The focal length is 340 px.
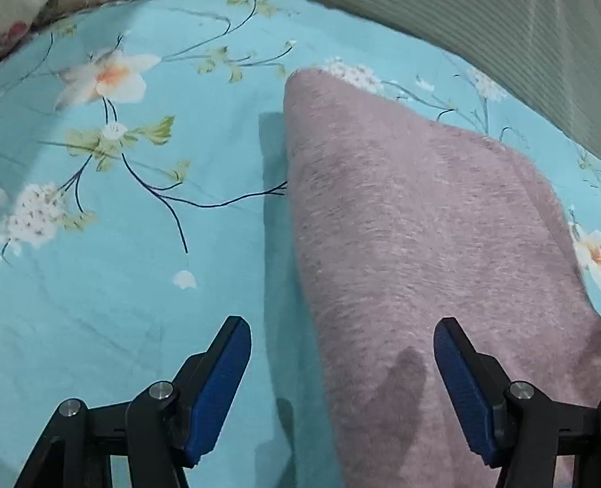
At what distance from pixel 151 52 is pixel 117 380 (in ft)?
0.97

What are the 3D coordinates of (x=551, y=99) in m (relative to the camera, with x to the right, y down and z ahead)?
(0.402, -0.236, 0.409)

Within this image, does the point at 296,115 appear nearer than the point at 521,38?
Yes

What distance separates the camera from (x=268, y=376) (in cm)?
16.5

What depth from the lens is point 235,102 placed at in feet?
0.89

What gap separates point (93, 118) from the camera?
22.1 cm

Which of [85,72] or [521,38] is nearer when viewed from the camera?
[85,72]

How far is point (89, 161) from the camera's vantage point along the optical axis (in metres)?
0.20

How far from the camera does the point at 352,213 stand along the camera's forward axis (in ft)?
0.57

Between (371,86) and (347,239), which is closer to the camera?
(347,239)

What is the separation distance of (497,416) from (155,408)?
0.264ft

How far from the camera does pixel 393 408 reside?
119mm

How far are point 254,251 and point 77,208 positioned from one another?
118 millimetres

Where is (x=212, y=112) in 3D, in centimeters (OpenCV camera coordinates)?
(-7.4, -10.5, 25.8)

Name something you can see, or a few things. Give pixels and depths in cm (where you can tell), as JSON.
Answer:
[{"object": "turquoise floral bed sheet", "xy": [71, 276], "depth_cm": 15.9}, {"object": "folded mauve knit garment", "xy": [433, 248]}]

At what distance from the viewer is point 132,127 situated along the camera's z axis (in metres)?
0.23

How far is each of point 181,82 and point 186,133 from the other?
0.07 meters

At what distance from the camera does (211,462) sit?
0.431 ft
